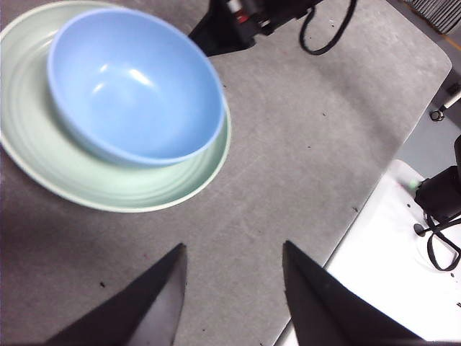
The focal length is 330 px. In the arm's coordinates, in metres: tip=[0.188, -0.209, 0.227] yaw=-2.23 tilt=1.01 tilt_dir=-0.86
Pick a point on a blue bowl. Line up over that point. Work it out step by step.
Blue bowl: at (137, 91)
Spot straight below the gripper: (164, 340)
Gap right in the picture ≈ -0.064 m
Gap up in the picture ≈ 0.215 m
Picture right, in the arm's axes = (cos(yaw), sin(yaw)) = (cos(-2.23), sin(-2.23)) = (-0.612, -0.790)
Picture up, in the arm's axes = (-sin(yaw), cos(yaw)) = (0.790, -0.612)
Move = gap right × picture right + gap up × picture up = -0.064 × (-0.612, -0.790) + 0.215 × (0.790, -0.612) = (0.209, -0.081) m
Goal = tip + move = (0.188, -0.209) + (0.209, -0.081) = (0.397, -0.290) m
Distance to move = √(0.209² + (-0.081)²) = 0.224 m
Lined up before moving (within 0.02 m)? 0.224 ≥ 0.02, so no
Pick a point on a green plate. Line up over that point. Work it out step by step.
Green plate: at (36, 140)
Spot straight below the gripper: (164, 340)
Gap right in the picture ≈ -0.134 m
Gap up in the picture ≈ 0.140 m
Picture right, in the arm's axes = (cos(yaw), sin(yaw)) = (cos(-2.23), sin(-2.23)) = (-0.612, -0.790)
Picture up, in the arm's axes = (-sin(yaw), cos(yaw)) = (0.790, -0.612)
Move = gap right × picture right + gap up × picture up = -0.134 × (-0.612, -0.790) + 0.140 × (0.790, -0.612) = (0.193, 0.020) m
Goal = tip + move = (0.188, -0.209) + (0.193, 0.020) = (0.381, -0.189) m
Distance to move = √(0.193² + 0.020²) = 0.194 m
Lined up before moving (within 0.02 m)? 0.194 ≥ 0.02, so no
